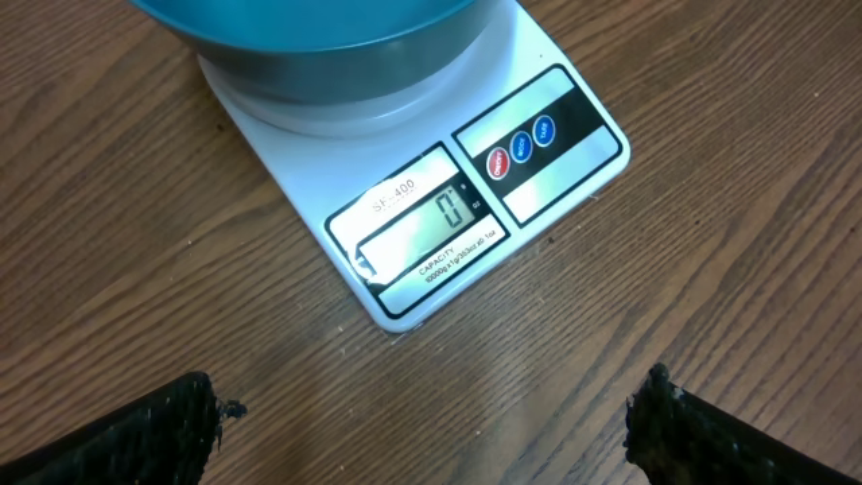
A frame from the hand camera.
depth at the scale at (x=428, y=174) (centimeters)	20.5
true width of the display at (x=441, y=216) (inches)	0.8
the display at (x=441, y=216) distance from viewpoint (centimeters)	20.3
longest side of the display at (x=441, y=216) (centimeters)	5.2
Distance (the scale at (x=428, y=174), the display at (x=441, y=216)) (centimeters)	2.0
